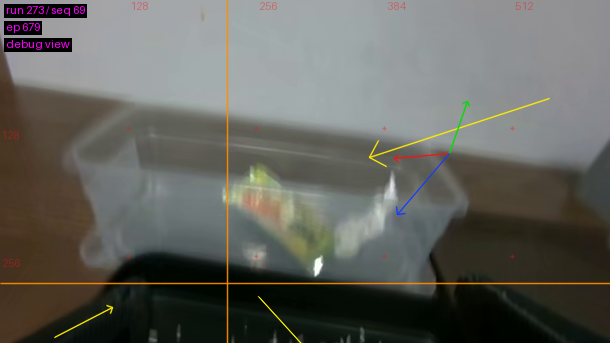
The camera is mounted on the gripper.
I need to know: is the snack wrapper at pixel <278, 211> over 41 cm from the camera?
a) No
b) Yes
a)
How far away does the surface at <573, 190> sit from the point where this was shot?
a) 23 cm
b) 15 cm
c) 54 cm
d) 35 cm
c)
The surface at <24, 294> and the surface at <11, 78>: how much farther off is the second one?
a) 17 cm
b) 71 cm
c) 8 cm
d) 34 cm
d)
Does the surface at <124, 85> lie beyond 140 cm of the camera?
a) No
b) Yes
a)
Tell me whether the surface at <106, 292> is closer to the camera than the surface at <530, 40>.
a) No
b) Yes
b)
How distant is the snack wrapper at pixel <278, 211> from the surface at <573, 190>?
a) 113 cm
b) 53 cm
b)
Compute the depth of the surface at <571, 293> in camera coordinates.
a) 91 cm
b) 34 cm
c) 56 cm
b)
